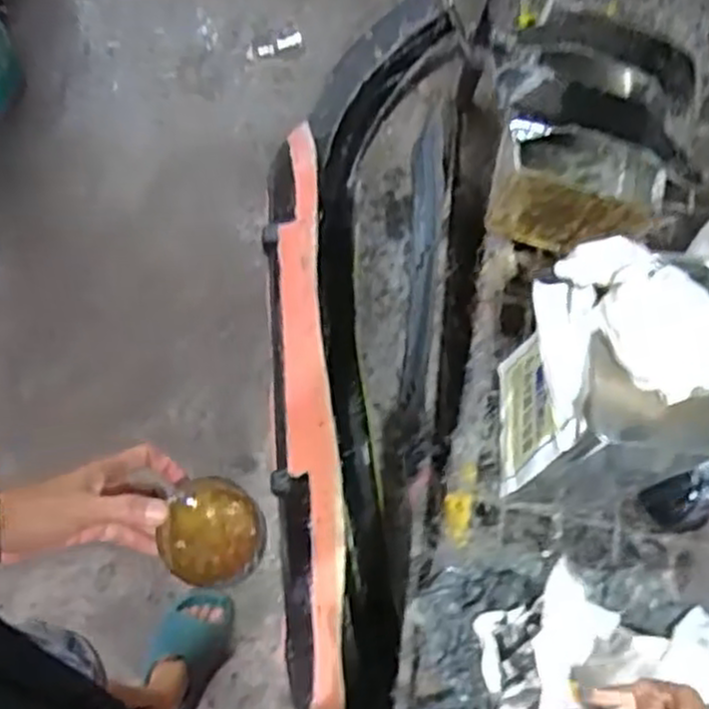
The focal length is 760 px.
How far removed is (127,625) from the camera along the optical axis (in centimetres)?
146.9

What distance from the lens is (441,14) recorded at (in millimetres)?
1685

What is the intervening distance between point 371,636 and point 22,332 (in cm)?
104.3

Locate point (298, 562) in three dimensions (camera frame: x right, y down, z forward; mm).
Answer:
(-88, 330, 1171)

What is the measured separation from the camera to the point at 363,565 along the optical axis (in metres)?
1.369

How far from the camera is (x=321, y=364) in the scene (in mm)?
1222

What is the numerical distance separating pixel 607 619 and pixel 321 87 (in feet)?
4.890

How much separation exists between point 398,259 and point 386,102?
0.349 m

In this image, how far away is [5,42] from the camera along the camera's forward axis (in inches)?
72.68

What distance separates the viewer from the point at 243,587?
1.502m

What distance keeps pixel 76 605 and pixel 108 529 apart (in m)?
1.019

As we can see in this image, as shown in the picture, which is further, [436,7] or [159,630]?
[436,7]

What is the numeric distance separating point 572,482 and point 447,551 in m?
0.145

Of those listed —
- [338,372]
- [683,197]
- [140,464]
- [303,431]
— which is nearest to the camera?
[140,464]

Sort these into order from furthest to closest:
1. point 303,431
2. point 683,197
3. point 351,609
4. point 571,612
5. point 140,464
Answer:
point 351,609 → point 303,431 → point 683,197 → point 571,612 → point 140,464

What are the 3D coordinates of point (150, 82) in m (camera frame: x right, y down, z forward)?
(-0.514, -0.679, 1.966)

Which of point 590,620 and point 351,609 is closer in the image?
point 590,620

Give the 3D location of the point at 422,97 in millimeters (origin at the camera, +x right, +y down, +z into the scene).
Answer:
(171, -640, 1943)

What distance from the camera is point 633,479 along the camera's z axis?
720 mm

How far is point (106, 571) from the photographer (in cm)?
147.5

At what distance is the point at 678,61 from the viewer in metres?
0.845

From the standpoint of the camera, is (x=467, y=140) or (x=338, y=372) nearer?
(x=338, y=372)

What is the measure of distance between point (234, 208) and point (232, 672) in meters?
1.044
